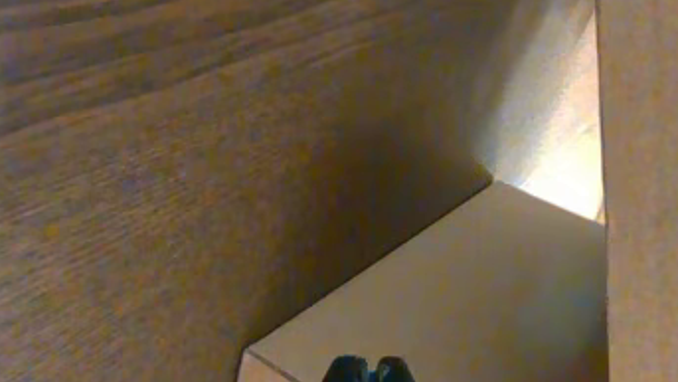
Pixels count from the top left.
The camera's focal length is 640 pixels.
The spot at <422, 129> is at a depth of 21.2 cm.
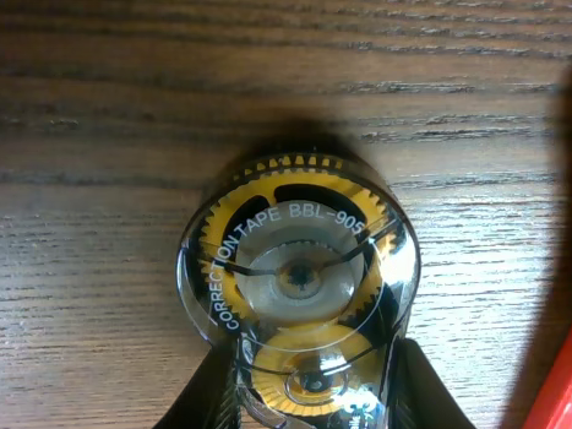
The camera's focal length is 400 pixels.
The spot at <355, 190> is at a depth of 7.2 cm.
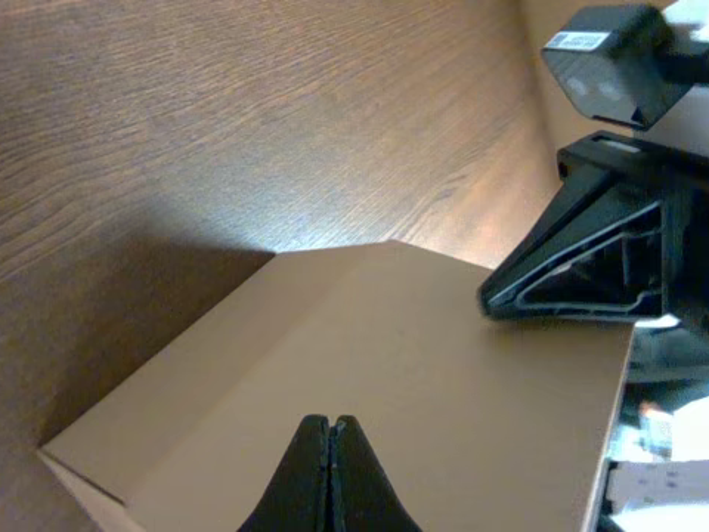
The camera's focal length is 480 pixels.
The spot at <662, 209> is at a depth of 18.8 cm.
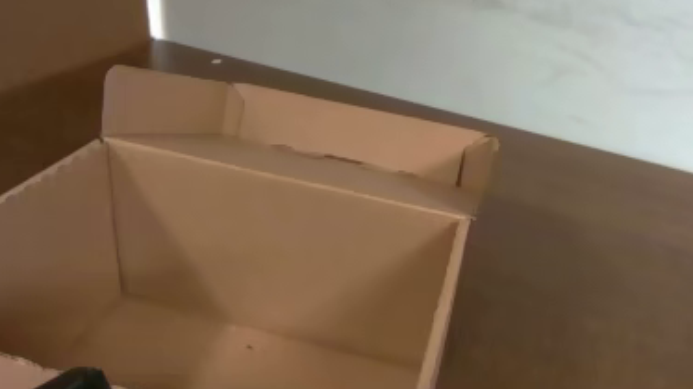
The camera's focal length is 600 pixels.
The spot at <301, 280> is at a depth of 32.5 cm.
